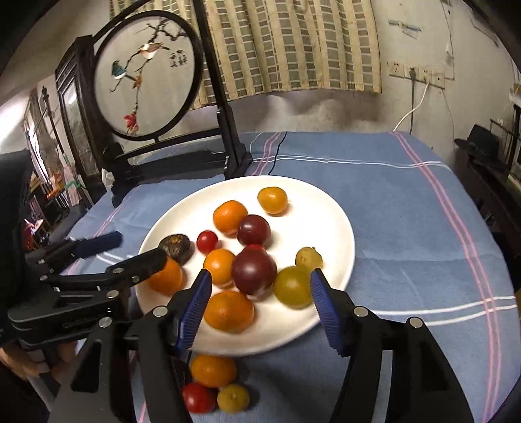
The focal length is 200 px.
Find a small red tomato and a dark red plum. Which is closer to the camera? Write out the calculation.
Small red tomato: pixel (207, 241), depth ≈ 22.6 cm
Dark red plum: pixel (254, 272), depth ≈ 15.7 cm
Depths: 15.7 < 22.6
Closer to the camera: dark red plum
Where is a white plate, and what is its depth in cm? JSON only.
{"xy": [326, 221], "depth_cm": 23.2}
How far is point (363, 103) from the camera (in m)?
0.754
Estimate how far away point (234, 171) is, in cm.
36.0
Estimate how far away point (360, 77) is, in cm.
58.9
